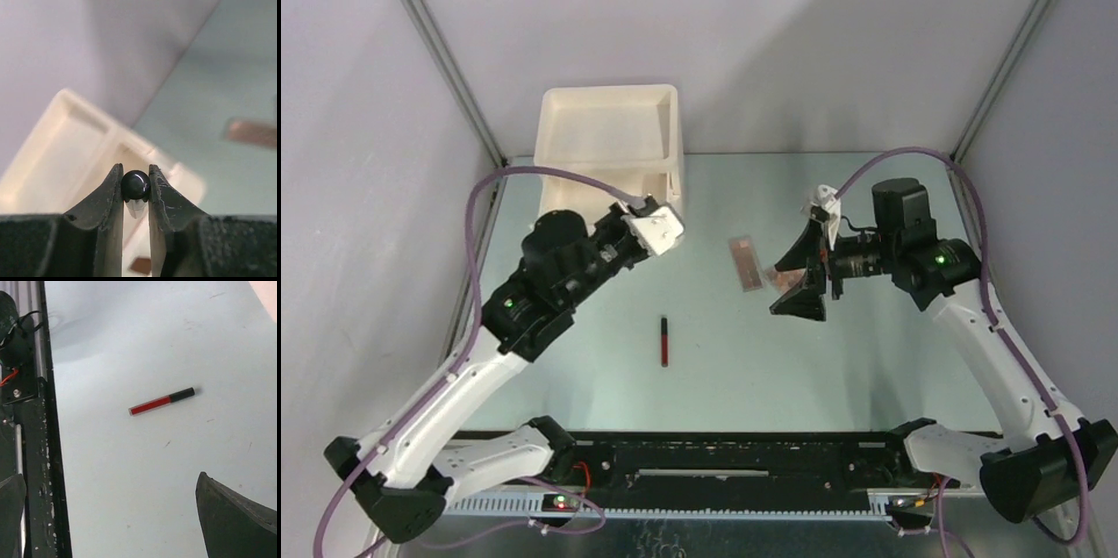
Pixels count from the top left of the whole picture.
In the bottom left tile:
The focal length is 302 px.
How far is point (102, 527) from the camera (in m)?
0.43
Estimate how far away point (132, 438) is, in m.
0.47
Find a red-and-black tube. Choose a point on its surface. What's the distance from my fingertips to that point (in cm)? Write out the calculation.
Where the fingertips would meet: at (109, 482), depth ≈ 14.9 cm
Red-and-black tube: at (160, 401), depth ≈ 46.8 cm
Forward = object depth - fingertip depth = 46.8 - 14.9 = 31.9 cm
Right of the fingertips ≈ 7.6 cm
Down from the fingertips ≈ -8.9 cm
Straight-line distance = √(forward² + right² + down²) = √(31.9² + 7.6² + (-8.9)²) = 34.0 cm
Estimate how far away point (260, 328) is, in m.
0.48
